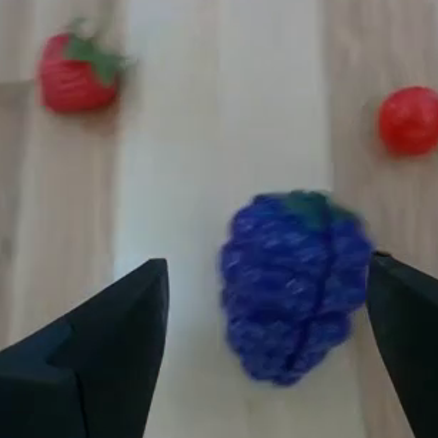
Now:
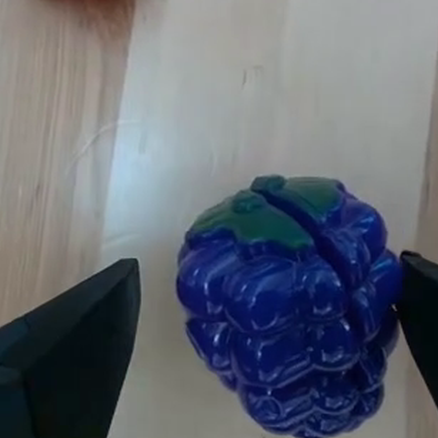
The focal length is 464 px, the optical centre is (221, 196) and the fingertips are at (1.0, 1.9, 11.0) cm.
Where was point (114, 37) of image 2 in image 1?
[109, 134]
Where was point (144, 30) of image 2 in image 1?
[130, 124]
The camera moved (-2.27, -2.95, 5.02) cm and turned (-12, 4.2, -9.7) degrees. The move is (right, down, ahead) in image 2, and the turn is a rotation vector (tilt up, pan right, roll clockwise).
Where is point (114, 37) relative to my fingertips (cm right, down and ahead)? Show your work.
Match in image 1: (109, 134)
Lens distortion: small
Without the rotation = (109, 134) rotated by (12, -4.2, 9.7) degrees = (87, 6)
Disparity in y = 6 - 37 = -31 px
Pixels from centre = 6 - 196 = -190 px
Depth = (focal length * move down - pixels from centre * move ahead) / disparity = (464 * (-2.95) - (-190) * 5.02) / (-31) = (-1368.8 - (-953.8)) / (-31) = -415 / (-31) = 13.4 cm
Right of the camera = (x - centre x) * depth / focal length = (114 - 221) * 13.4 / 464 = -3.1 cm
Down from the camera = (y - centre y) * depth / focal length = (37 - 196) * 13.4 / 464 = -4.6 cm
From the fingertips = (right, down, depth) - fingertips = (-3.1, -4.6, 13.4) - (1.0, 1.9, 11.0) = (-4.1, -6.5, 2.4) cm
Would closing now pinch that exact spot? no
